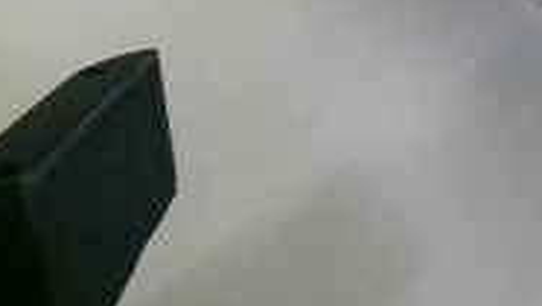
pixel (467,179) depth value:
5.5 inches
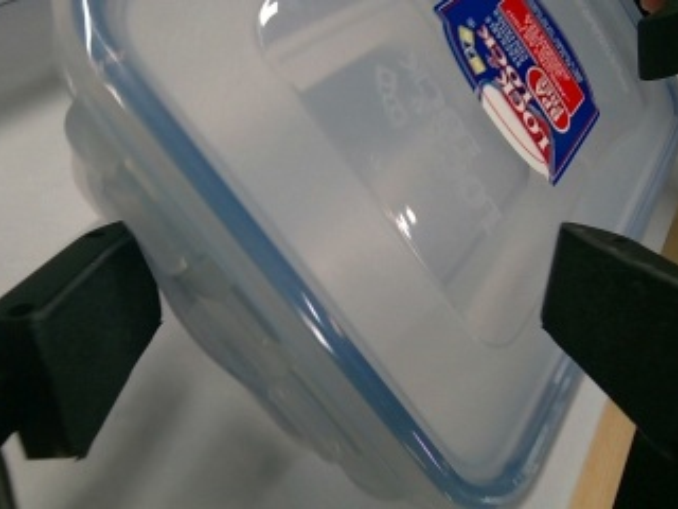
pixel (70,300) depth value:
2.7 inches
